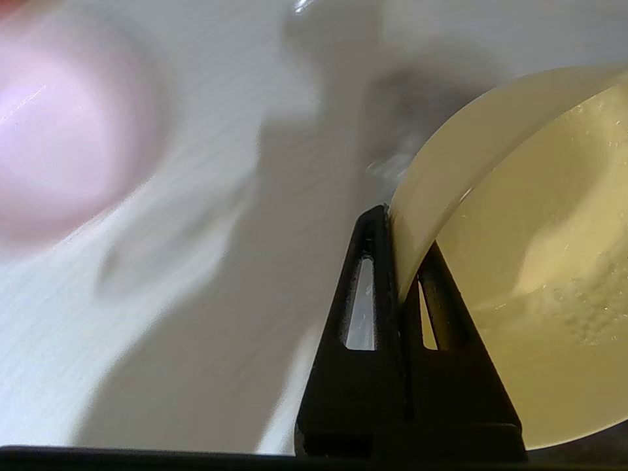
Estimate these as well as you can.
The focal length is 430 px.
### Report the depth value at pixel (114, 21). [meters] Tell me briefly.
About 0.290m.

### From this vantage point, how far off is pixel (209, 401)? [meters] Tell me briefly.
Around 0.298m.

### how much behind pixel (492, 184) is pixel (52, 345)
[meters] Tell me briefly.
0.140m.

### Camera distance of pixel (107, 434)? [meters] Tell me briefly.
I'd estimate 0.292m.

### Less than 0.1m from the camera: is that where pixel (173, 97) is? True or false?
false

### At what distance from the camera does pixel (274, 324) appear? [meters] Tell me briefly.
Approximately 0.303m.

